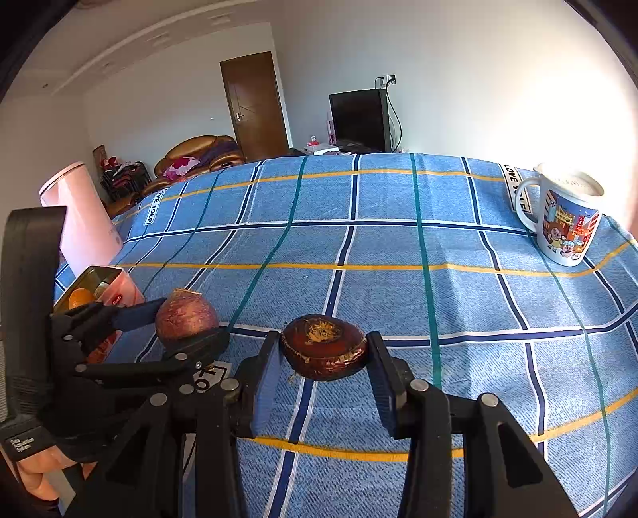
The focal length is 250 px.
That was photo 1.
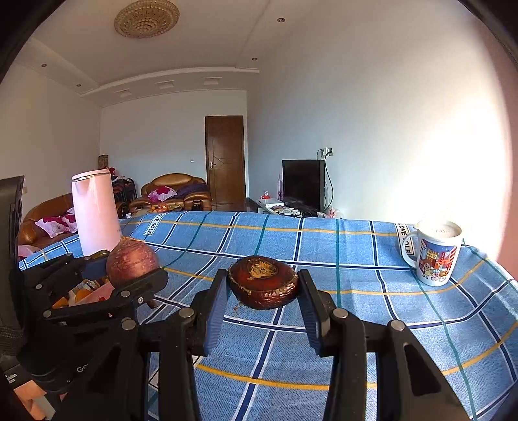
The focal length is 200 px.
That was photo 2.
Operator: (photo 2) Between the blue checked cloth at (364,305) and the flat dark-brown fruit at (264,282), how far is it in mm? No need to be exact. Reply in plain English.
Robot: About 199mm apart.
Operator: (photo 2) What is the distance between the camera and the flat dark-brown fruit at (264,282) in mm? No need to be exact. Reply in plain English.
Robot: It's 104mm away.
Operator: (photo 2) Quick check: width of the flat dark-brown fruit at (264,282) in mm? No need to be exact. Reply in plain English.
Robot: Around 37mm, I'd say.
